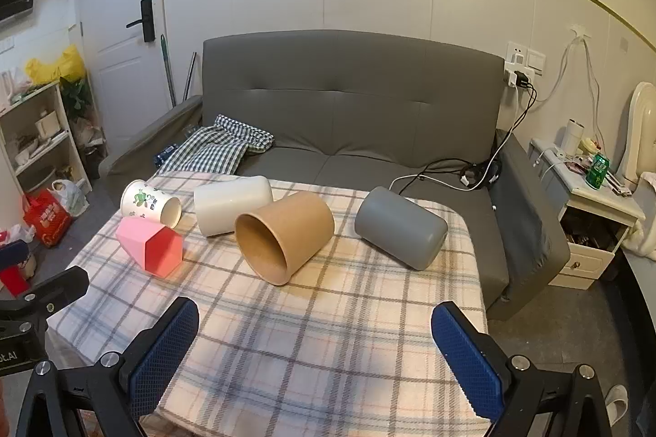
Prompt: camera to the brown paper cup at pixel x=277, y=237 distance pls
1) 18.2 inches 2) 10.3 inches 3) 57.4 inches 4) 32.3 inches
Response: 2) 10.3 inches

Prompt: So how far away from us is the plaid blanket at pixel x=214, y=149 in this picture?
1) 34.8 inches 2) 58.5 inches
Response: 1) 34.8 inches

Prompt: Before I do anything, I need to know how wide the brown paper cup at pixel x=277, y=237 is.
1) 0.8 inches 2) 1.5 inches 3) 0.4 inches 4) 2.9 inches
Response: 4) 2.9 inches

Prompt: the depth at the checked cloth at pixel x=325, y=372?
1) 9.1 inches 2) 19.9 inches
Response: 1) 9.1 inches

